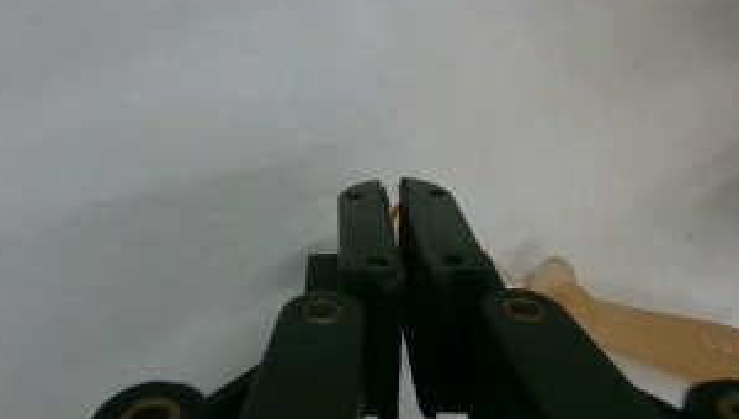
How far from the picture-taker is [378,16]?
0.137m

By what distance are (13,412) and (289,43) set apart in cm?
9.4

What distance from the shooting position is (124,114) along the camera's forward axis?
10.8 centimetres

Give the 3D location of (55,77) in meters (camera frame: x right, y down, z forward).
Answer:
(-0.064, -0.027, 0.104)

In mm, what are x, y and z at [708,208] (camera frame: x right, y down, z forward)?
(106, -1, 171)

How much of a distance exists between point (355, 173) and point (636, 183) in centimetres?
9.0

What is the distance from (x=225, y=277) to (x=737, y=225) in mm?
161

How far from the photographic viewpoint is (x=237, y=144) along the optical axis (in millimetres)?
117

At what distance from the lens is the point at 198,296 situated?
108 mm

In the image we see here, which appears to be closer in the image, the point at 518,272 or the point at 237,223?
the point at 237,223

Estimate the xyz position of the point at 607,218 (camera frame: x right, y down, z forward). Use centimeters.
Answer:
(6.7, 0.2, 15.4)

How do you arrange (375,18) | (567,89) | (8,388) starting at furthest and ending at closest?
(567,89)
(375,18)
(8,388)

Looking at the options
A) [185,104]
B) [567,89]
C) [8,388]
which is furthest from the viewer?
[567,89]

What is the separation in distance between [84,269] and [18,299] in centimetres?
1.2

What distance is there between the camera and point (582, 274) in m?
0.147

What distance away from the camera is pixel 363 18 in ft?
0.443

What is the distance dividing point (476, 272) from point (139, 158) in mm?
74

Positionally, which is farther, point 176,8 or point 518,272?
point 518,272

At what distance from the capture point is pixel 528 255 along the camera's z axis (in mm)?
142

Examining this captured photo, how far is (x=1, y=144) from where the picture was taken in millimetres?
99

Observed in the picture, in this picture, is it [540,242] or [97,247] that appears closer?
[97,247]

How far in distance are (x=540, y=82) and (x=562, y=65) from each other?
0.036ft

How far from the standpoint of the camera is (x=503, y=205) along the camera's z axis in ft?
0.464
